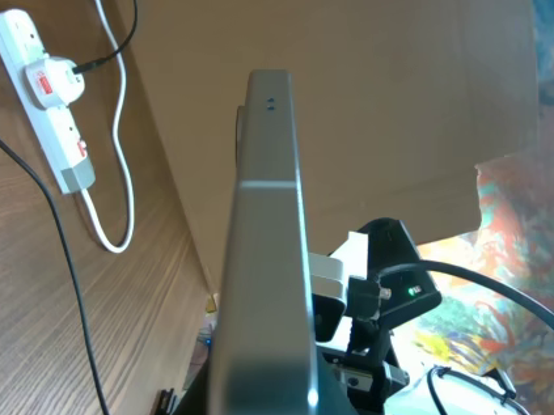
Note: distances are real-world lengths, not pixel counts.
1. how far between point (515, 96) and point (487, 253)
83.2 inches.
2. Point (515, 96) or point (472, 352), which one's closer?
Point (515, 96).
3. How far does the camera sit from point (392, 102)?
34.6 inches.
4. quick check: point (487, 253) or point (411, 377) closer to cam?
Point (411, 377).
